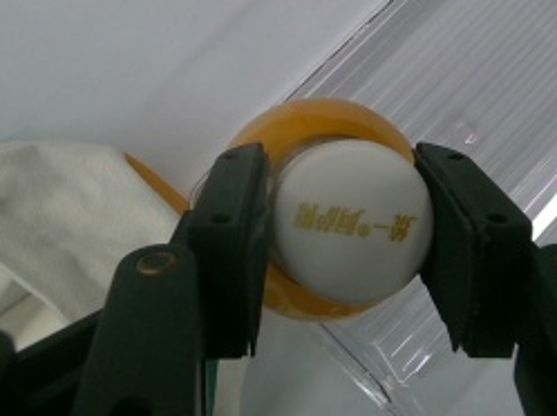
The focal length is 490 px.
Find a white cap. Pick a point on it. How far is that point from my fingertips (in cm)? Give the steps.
Where the fingertips would meet: pixel (334, 184), depth ≈ 11.4 cm
White cap: pixel (350, 197), depth ≈ 9.1 cm
Forward = object depth - fingertip depth = 9.1 - 11.4 = -2.3 cm
Right of the fingertips ≈ 0.1 cm
Down from the fingertips ≈ 0.1 cm
Distance = √(forward² + right² + down²) = √((-2.3)² + 0.1² + 0.1²) = 2.3 cm
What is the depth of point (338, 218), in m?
0.091
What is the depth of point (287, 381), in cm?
25.1
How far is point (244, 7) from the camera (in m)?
0.255
